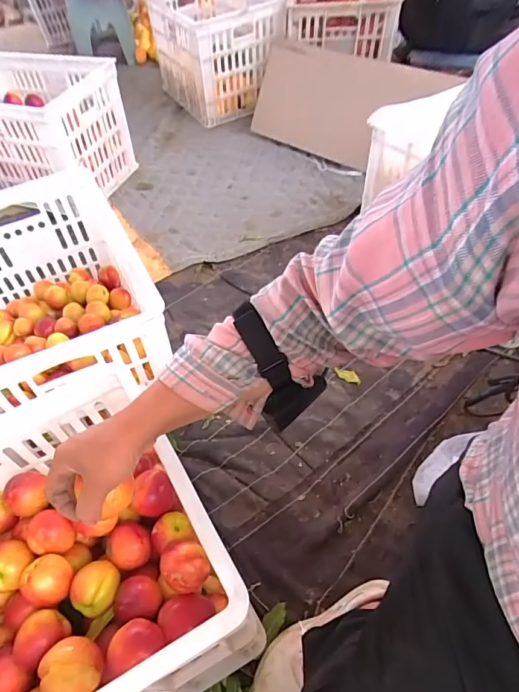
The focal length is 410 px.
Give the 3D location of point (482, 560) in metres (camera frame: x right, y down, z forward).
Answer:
(0.165, 0.162, 0.305)

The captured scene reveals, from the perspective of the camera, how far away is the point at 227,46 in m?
1.488

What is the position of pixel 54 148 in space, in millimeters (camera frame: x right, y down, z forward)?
(-547, -510, 1137)

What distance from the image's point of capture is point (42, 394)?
60.0 cm

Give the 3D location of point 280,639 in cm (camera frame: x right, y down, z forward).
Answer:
(3.0, 41.2, 53.0)

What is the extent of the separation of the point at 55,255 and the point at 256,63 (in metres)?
1.079

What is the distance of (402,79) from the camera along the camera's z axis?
1.521 metres

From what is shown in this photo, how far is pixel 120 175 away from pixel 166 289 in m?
0.567

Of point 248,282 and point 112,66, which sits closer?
point 248,282

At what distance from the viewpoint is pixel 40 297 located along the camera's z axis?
0.905 metres

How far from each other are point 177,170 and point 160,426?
1241mm

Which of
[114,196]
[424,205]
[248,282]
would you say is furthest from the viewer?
[114,196]

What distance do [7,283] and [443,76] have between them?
142.0 centimetres

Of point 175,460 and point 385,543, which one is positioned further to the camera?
point 385,543

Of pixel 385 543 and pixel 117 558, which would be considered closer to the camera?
pixel 117 558

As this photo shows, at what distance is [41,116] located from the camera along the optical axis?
1.100 m

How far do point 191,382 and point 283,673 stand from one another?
43.1cm

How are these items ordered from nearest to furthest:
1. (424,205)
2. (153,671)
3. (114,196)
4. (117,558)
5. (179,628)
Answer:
(424,205) → (153,671) → (179,628) → (117,558) → (114,196)

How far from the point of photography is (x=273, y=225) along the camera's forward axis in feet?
4.074

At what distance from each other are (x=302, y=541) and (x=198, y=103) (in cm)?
161.5

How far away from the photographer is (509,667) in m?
0.263

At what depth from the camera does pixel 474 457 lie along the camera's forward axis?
1.401ft

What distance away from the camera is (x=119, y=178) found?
1401mm
